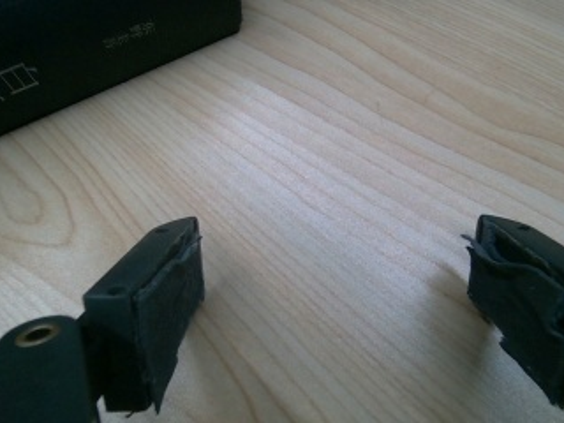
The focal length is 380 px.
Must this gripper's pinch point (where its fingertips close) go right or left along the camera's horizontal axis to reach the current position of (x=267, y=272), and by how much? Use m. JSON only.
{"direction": "left", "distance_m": 0.019}

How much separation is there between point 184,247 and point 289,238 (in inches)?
1.51

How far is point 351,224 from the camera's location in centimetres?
11.3

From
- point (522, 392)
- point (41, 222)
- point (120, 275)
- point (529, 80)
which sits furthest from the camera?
point (529, 80)

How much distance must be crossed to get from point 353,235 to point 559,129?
8.5 centimetres

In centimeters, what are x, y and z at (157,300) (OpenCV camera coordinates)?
(-2.1, 1.5, 6.6)

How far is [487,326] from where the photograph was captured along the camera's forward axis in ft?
0.32

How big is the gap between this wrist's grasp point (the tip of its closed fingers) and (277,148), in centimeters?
3.6

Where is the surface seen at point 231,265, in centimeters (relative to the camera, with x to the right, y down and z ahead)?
(-1.4, 1.5, 10.9)

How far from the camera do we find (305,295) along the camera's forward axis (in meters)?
0.10

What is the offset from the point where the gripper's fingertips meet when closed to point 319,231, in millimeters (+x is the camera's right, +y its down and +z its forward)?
(-4, -1, 1)

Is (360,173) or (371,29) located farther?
(371,29)

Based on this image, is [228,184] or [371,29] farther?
[371,29]

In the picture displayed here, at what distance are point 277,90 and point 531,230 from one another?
0.10 m

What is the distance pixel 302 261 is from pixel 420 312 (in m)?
0.04

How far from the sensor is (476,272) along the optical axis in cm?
8.1

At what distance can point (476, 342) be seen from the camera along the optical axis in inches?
3.73

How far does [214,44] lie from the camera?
0.16 meters

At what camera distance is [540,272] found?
6.4cm

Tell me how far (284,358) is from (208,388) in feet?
0.06

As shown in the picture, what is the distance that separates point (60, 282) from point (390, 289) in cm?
9.1

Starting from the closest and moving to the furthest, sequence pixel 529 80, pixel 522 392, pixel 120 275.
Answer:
pixel 120 275
pixel 522 392
pixel 529 80

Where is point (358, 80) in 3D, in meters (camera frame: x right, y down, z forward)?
(0.029, -0.050, 0.143)

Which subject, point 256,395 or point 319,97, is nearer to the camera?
point 256,395

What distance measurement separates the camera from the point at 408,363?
0.306 ft

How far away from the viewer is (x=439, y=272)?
0.343ft

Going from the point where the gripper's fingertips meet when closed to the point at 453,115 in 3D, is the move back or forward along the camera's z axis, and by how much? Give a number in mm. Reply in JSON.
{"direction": "forward", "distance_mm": 21}
